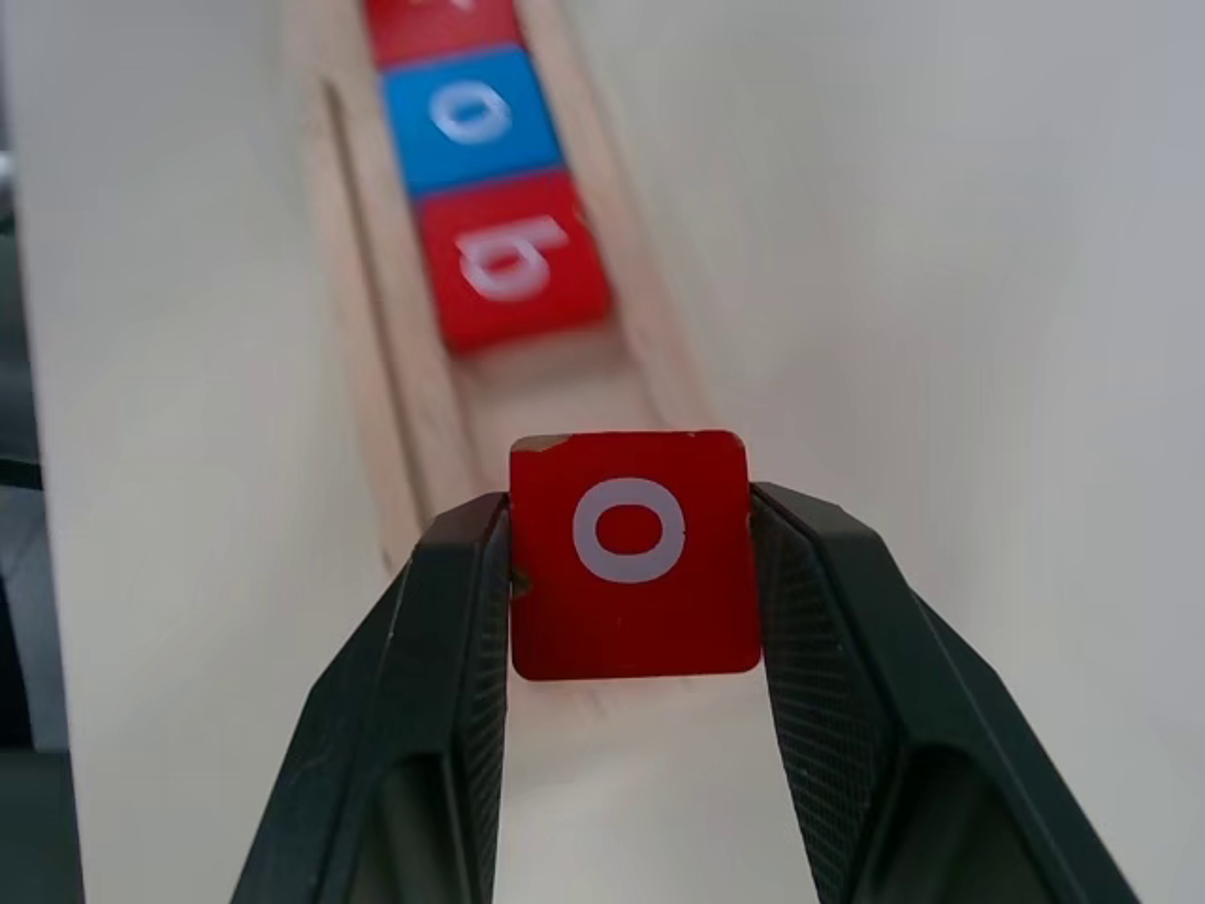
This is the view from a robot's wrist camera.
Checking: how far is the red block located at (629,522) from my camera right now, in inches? 3.8
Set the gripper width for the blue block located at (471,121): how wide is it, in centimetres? 3.3
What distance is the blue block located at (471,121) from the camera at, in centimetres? 15.9
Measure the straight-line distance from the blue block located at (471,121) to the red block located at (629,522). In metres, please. 0.106
